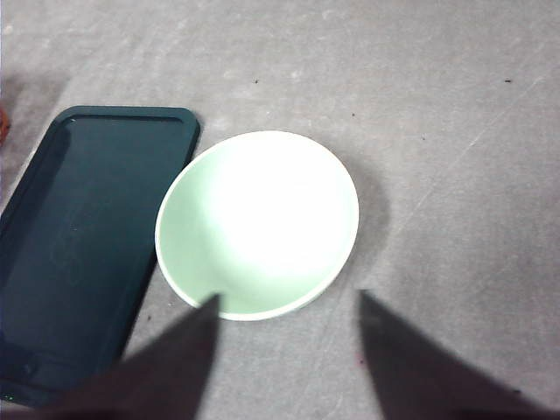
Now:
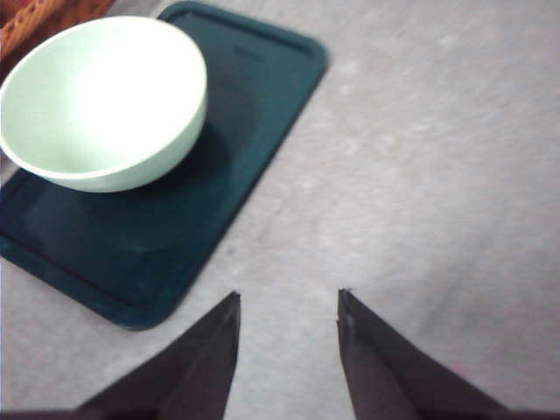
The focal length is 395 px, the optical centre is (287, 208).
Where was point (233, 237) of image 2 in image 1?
[148, 303]
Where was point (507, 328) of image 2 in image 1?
[391, 306]
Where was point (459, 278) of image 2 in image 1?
[344, 275]
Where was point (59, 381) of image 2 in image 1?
out of view
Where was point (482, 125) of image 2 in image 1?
[338, 138]
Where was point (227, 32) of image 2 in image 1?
[110, 124]
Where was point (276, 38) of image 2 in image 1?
[151, 117]
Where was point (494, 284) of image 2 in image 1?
[373, 271]
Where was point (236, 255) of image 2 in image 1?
[154, 319]
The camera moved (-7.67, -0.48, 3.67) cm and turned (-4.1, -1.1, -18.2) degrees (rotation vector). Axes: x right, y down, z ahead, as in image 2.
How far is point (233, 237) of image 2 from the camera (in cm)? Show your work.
Same point in image 1: (148, 303)
Lens distortion: small
Without the rotation = (148, 303) rotated by (4.1, 1.1, 18.2) degrees = (140, 228)
Parallax in x = 140 - 233 = -93 px
Pixels from centre = 140 - 287 = -147 px
Depth = (focal length * move right - pixels from centre * move ahead) / parallax = (395 * (-7.67) - (-147) * 3.67) / (-93) = (-3029.65 - (-539.49)) / (-93) = -2490.16 / (-93) = 26.8 cm
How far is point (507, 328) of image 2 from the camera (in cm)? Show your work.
Same point in image 1: (391, 306)
Lens distortion: small
Without the rotation = (391, 306) rotated by (4.1, 1.1, 18.2) degrees = (366, 305)
Parallax in x = 366 - 507 = -141 px
Pixels from centre = 366 - 287 = 79 px
Depth = (focal length * move right - pixels from centre * move ahead) / parallax = (395 * (-7.67) - 79 * 3.67) / (-141) = (-3029.65 - 289.93) / (-141) = -3319.58 / (-141) = 23.5 cm
